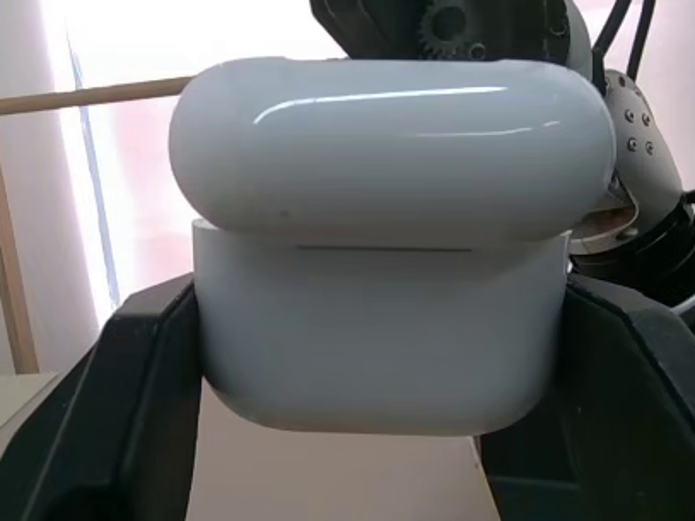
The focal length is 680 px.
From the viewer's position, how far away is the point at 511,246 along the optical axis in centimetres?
8.3

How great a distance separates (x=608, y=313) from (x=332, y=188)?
0.037 metres

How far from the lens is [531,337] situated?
0.288ft

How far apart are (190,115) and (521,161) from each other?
37mm

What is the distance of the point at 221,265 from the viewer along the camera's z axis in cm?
8.6

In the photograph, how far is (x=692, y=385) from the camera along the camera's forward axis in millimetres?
68

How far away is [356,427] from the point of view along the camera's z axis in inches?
3.59

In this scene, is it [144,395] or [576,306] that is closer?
[144,395]

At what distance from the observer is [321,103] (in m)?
0.073

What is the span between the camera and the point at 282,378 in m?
0.089

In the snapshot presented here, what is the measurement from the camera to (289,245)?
3.25 inches

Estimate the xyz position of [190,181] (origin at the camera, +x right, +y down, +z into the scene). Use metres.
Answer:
(-0.018, -0.009, 0.076)

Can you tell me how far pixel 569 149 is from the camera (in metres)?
0.073

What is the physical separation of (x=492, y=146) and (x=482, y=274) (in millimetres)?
19

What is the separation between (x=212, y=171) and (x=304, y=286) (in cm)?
2.0

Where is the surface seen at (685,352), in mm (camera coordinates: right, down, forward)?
(36, 10, 72)

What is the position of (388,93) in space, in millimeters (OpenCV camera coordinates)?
(4, -18, 74)

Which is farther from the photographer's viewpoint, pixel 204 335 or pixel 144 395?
pixel 204 335

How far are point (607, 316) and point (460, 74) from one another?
0.111 ft

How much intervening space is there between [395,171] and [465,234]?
12 mm
